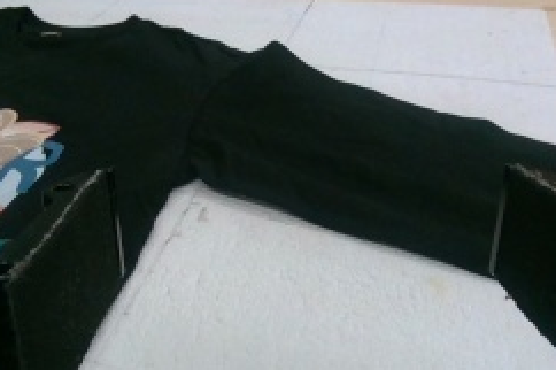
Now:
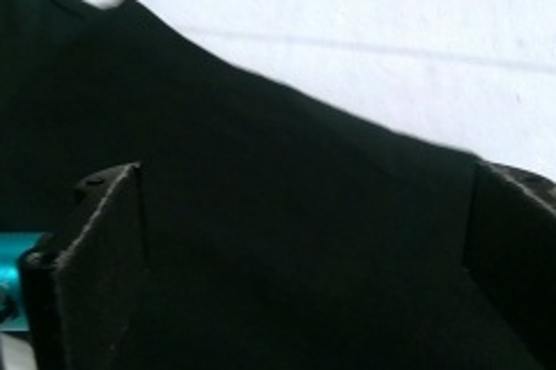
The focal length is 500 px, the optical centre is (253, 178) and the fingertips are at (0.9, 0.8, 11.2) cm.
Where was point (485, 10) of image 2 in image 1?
[501, 55]
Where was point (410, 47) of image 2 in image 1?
[449, 73]
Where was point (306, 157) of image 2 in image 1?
[385, 121]
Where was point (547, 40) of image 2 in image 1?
[542, 70]
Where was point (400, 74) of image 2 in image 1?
[443, 87]
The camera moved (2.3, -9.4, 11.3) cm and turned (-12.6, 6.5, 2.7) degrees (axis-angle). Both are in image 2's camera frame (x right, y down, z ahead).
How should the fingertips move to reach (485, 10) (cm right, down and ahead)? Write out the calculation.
Same point in image 1: (501, 55)
Lens distortion: small
Corrected for the turn = (501, 55) rotated by (12.6, -6.5, -2.7) degrees = (442, -72)
Shift in y = -72 − 10 = -82 px
Pixels from centre = -72 − 178 = -250 px
Depth = (focal length × move down − pixels from centre × move ahead) / shift = (500 × (-9.4) − (-250) × 11.3) / (-82) = (-4700 − (-2825)) / (-82) = -1875 / (-82) = 22.9 cm
Right of the camera = (x − centre x) × depth / focal length = (485 − 253) × 22.9 / 500 = 10.6 cm
Down from the camera = (y − centre y) × depth / focal length = (10 − 178) × 22.9 / 500 = -7.7 cm
Offset = (right, down, depth) − fingertips = (10.6, -7.7, 22.9) − (0.9, 0.8, 11.2) = (9.7, -8.5, 11.7) cm
If I closed now, would that point be between the fingertips? no
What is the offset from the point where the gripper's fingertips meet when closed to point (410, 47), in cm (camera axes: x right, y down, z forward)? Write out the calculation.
Same point in image 1: (449, 73)
Lens distortion: small
Corrected for the turn = (449, 73) rotated by (12.6, -6.5, -2.7) degrees = (390, -51)
Shift in y = -51 − 47 = -98 px
Pixels from centre = -51 − 178 = -229 px
Depth = (focal length × move down − pixels from centre × move ahead) / shift = (500 × (-9.4) − (-229) × 11.3) / (-98) = (-4700 − (-2587.7)) / (-98) = -2112.3 / (-98) = 21.6 cm
Right of the camera = (x − centre x) × depth / focal length = (410 − 253) × 21.6 / 500 = 6.8 cm
Down from the camera = (y − centre y) × depth / focal length = (47 − 178) × 21.6 / 500 = -5.7 cm
Offset = (right, down, depth) − fingertips = (6.8, -5.7, 21.6) − (0.9, 0.8, 11.2) = (5.9, -6.5, 10.4) cm
If I closed now, would that point be between the fingertips? no
